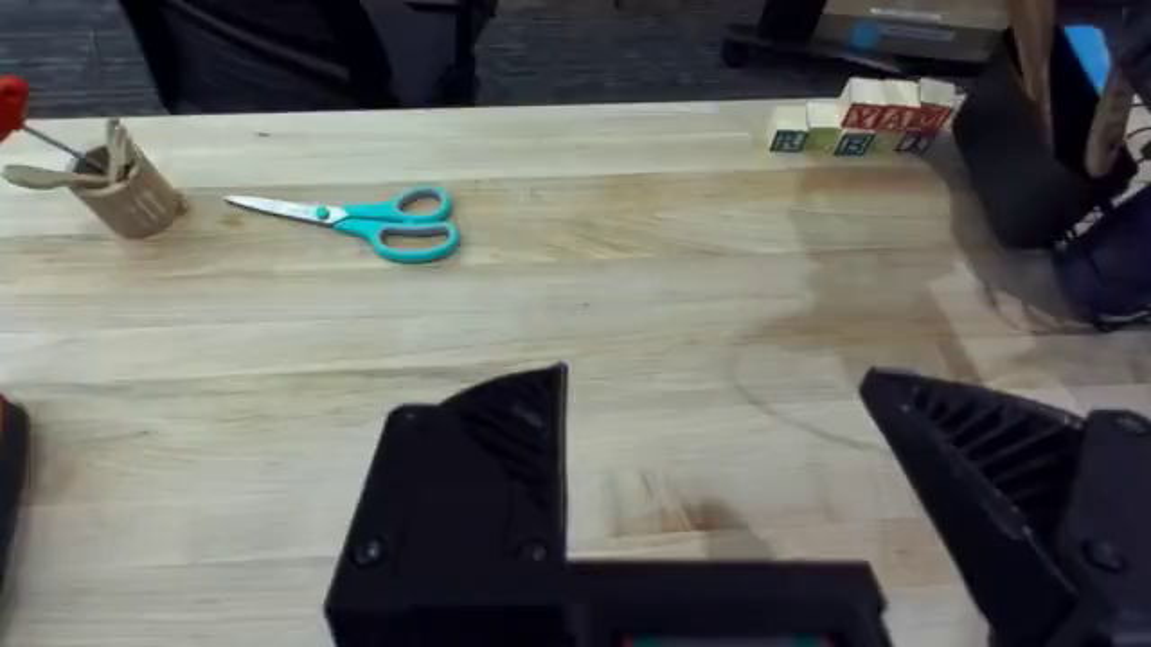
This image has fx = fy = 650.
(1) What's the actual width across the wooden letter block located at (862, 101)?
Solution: 3.7 centimeters
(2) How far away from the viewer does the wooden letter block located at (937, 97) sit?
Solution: 57.4 centimeters
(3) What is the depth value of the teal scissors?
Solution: 55.9 centimeters
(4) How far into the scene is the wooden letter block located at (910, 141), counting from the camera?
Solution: 60.9 centimeters
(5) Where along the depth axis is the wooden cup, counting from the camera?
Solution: 53.2 centimeters
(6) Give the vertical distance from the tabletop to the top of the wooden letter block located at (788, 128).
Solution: 2.9 centimeters
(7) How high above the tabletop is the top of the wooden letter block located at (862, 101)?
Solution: 6.0 centimeters
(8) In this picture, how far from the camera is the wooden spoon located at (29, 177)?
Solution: 47.8 centimeters
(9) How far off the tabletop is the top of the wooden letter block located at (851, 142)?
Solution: 2.2 centimeters
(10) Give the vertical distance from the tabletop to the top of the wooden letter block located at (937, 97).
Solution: 6.1 centimeters
